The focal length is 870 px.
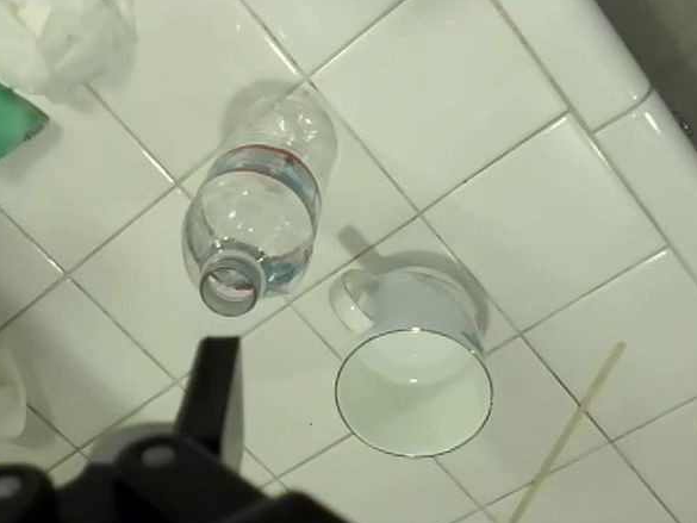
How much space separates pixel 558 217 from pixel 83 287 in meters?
0.325

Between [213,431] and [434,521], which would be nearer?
[213,431]

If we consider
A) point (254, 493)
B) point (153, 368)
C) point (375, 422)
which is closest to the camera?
point (254, 493)

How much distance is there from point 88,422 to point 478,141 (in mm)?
366

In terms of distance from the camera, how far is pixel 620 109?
51.3cm

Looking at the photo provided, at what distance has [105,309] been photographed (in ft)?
2.018

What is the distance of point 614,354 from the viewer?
589mm

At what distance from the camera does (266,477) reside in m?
0.673

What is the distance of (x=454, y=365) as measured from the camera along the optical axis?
511mm

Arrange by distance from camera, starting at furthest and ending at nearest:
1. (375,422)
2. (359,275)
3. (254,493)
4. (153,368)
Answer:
(153,368) > (359,275) > (375,422) > (254,493)

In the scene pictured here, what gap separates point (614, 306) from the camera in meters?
0.572

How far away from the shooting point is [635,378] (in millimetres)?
595

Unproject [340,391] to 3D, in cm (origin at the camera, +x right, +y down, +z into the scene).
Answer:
(-0.5, 7.4, 50.0)

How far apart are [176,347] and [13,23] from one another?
24.4cm

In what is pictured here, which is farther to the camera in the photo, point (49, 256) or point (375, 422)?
point (49, 256)

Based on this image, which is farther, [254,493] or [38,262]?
[38,262]

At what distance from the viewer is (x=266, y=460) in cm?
66.5

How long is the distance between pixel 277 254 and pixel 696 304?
310 millimetres

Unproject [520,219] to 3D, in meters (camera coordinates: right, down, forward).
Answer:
(0.107, -0.026, 0.551)

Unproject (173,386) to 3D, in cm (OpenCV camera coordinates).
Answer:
(-13.0, 9.3, 64.2)

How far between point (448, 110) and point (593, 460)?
28.1cm

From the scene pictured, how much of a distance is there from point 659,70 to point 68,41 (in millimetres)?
1152

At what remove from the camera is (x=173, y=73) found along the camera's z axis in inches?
20.85
